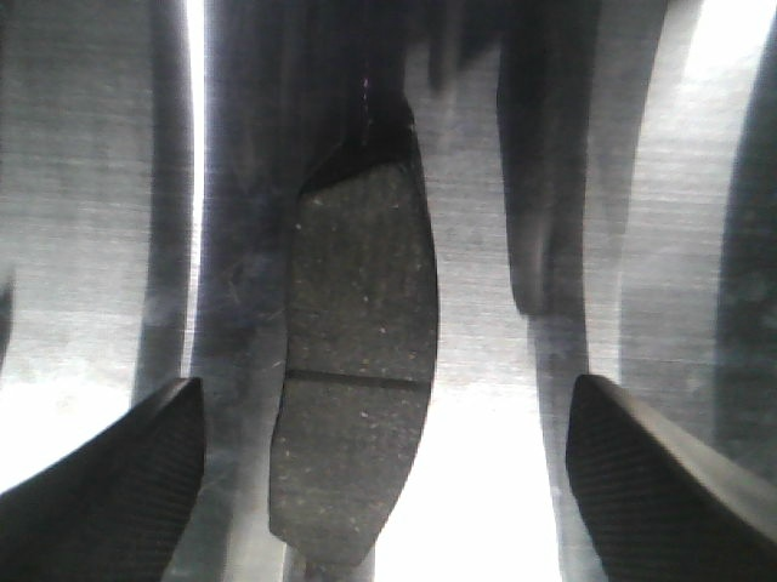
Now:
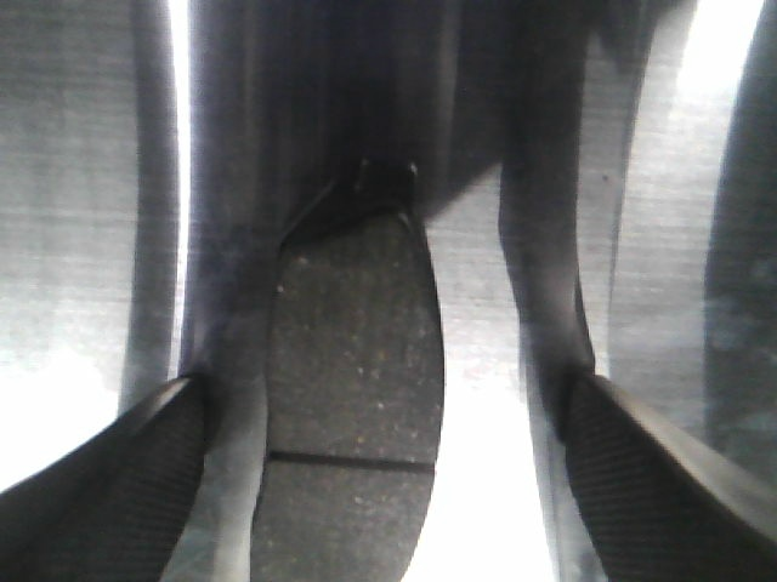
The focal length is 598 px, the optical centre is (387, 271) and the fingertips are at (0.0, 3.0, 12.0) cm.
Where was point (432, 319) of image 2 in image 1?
[427, 254]
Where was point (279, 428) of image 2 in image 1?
[297, 349]
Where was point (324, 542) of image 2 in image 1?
[334, 453]
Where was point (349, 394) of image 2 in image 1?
[355, 320]
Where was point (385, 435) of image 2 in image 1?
[386, 357]
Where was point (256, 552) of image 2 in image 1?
[275, 462]
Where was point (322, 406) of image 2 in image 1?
[333, 330]
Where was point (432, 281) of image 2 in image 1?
[427, 222]
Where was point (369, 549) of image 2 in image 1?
[373, 460]
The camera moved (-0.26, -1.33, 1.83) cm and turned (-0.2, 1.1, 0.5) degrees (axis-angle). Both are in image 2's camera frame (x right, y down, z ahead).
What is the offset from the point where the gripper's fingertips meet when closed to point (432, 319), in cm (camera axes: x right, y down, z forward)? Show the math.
Same point in image 1: (427, 254)
Lens distortion: small
Without the rotation = (427, 254) rotated by (0.2, -1.1, -0.5) degrees = (415, 252)
Parallax in y = 252 - 319 = -67 px
Pixels from centre = 252 - 271 = -19 px
Depth = (focal length · move down - pixels from centre · move ahead) / parallax = (598 · (-1.33) - (-19) · 1.83) / (-67) = (-795.34 - (-34.77)) / (-67) = -760.57 / (-67) = 11.4 cm
Right of the camera = (x - centre x) · depth / focal length = (432 - 387) · 11.4 / 598 = 0.9 cm
Down from the camera = (y - centre y) · depth / focal length = (319 - 271) · 11.4 / 598 = 0.9 cm
From the fingertips = (right, down, depth) - fingertips = (0.9, 0.9, 11.4) - (0.0, 3.0, 12.0) = (0.9, -2.1, -0.6) cm
Is that point where the fingertips would close? no
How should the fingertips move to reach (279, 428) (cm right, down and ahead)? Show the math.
Same point in image 1: (297, 349)
Lens distortion: small
Without the rotation = (297, 349) rotated by (0.2, -1.1, -0.5) degrees = (286, 348)
Parallax in y = 348 - 428 = -80 px
Pixels from centre = 348 - 271 = 77 px
Depth = (focal length · move down - pixels from centre · move ahead) / parallax = (598 · (-1.33) - 77 · 1.83) / (-80) = (-795.34 - 140.91) / (-80) = -936.25 / (-80) = 11.7 cm
Right of the camera = (x - centre x) · depth / focal length = (279 - 387) · 11.7 / 598 = -2.1 cm
Down from the camera = (y - centre y) · depth / focal length = (428 - 271) · 11.7 / 598 = 3.1 cm
From the fingertips = (right, down, depth) - fingertips = (-2.1, 3.1, 11.7) - (0.0, 3.0, 12.0) = (-2.1, 0.1, -0.3) cm
Is that point where the fingertips would close? maybe
